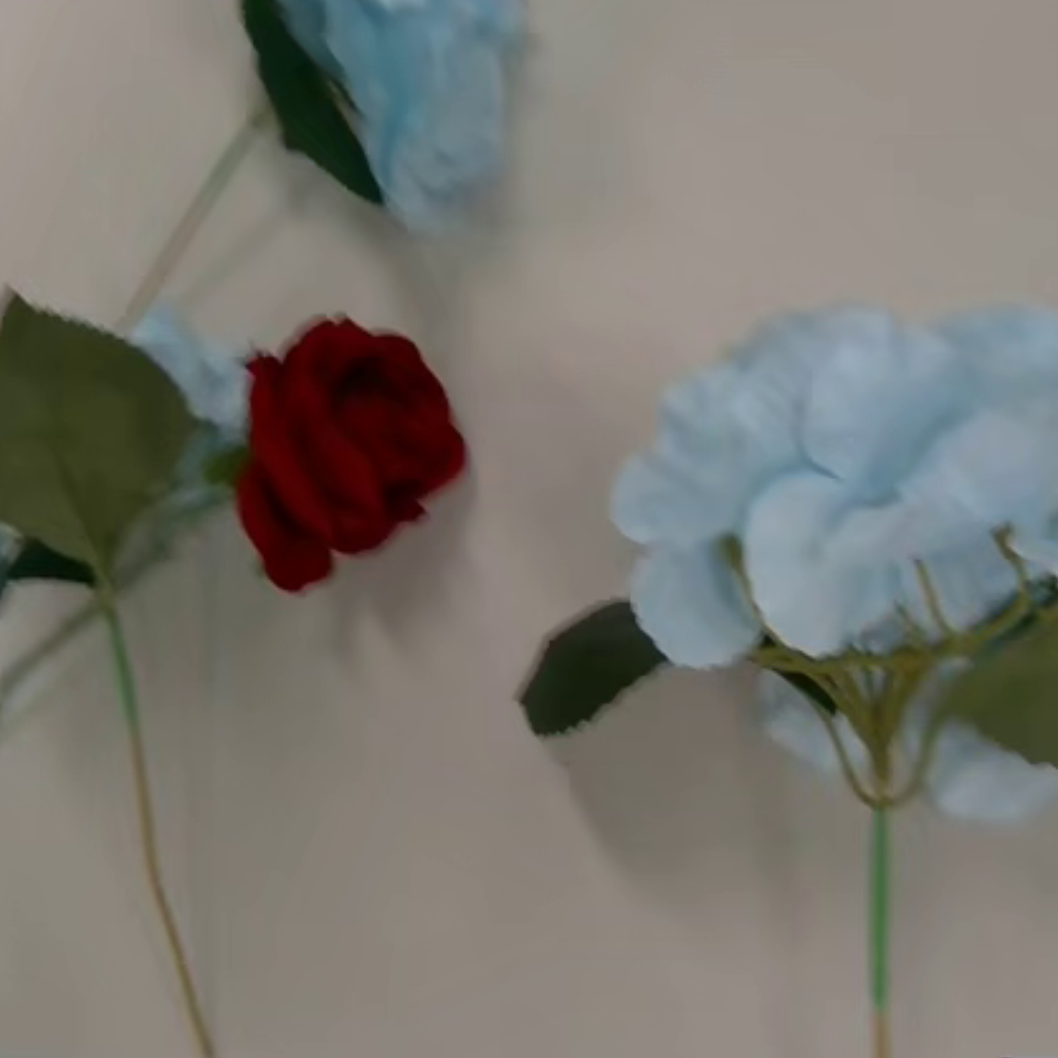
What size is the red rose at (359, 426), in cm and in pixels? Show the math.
True size ~ 8.1 cm
Edge pixels: (235, 498), (438, 382)
Apparent size = sqrt((438 - 235)**2 + (498 - 382)**2) = 234 px
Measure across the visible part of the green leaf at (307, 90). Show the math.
True size ~ 2.2 cm
Edge pixels: (272, 104), (333, 80)
Apparent size = sqrt((333 - 272)**2 + (104 - 80)**2) = 66 px
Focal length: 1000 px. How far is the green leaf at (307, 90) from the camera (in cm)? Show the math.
Depth = focal length * true size / apparent size = 1000 * 2.2 / 66 = 33.3 cm
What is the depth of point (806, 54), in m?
0.317
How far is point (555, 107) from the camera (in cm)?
36.2
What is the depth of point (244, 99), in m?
0.445
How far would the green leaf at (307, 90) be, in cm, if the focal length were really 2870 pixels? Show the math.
Depth = focal length * true size / apparent size = 2870 * 2.2 / 66 = 95.7 cm
